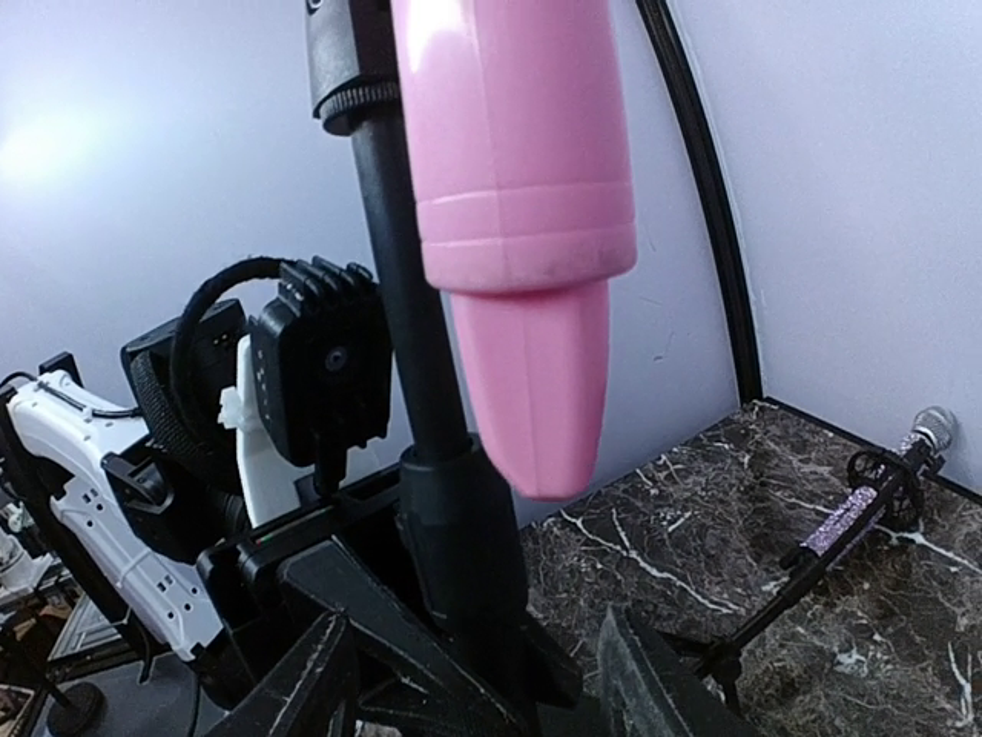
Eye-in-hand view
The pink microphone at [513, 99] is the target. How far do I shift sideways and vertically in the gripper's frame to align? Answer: Right by 0.004 m, then up by 0.092 m.
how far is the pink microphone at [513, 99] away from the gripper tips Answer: Approximately 0.092 m.
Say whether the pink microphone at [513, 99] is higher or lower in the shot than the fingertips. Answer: Higher.
